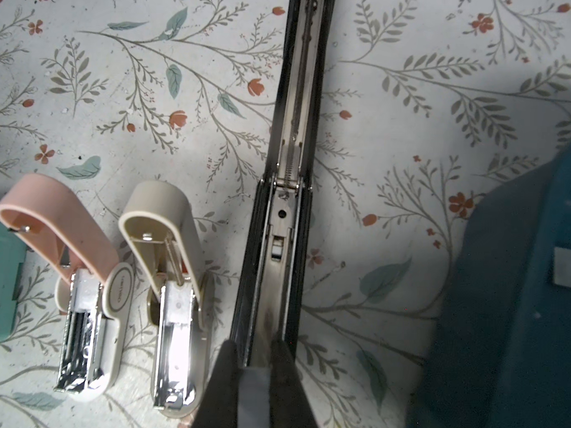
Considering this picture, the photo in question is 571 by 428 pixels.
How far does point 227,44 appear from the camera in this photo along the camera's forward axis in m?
0.179

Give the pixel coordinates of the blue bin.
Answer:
[563, 212]

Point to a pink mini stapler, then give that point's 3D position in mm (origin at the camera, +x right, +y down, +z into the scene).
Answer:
(60, 217), at (-84, 1, 96)

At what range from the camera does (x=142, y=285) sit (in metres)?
0.153

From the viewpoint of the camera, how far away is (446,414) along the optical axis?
116mm

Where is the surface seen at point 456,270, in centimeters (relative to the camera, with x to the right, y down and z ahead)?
(8.6, 2.7, 15.6)

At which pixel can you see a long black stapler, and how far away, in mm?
(297, 126), 145 mm

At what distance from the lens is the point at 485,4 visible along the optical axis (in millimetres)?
190

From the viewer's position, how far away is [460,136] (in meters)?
0.176

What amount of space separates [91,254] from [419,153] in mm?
180

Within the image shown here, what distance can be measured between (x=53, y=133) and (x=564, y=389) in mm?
308

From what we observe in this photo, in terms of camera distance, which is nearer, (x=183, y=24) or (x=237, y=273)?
(x=237, y=273)

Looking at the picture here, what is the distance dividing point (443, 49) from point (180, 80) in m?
0.169

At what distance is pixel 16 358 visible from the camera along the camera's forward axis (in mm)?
144

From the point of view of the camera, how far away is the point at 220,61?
0.177 metres

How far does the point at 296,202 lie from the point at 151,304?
83 millimetres

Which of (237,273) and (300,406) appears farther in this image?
(237,273)

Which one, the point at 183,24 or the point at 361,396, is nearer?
the point at 361,396

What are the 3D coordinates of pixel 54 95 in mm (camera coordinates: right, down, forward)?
(-155, -75, 168)

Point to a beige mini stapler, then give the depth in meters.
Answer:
[160, 212], 0.091 meters

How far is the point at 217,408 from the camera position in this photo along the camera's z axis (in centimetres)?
6.4
